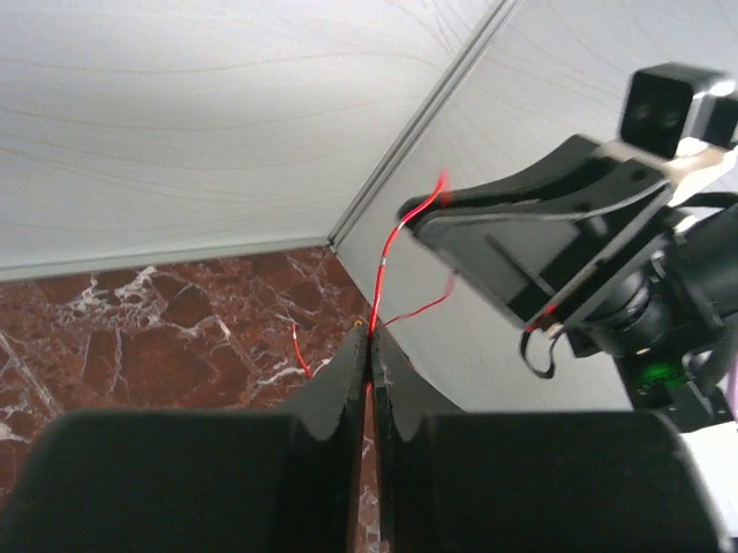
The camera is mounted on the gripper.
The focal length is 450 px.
Q: At what distance from the camera does the spot at <318, 218> appear (inches)?
A: The camera is 41.5 in from the spot at <318, 218>.
Q: So how far away from us is the spot at <338, 205> in this picture (inches)?
A: About 41.6 in from the camera.
Q: Am I right that the spot at <665, 320> is closer to the camera than the spot at <428, 76>, or not?
A: Yes
Q: Depth of the spot at <328, 74> from the viewer (inches)?
A: Roughly 27.8 in from the viewpoint.
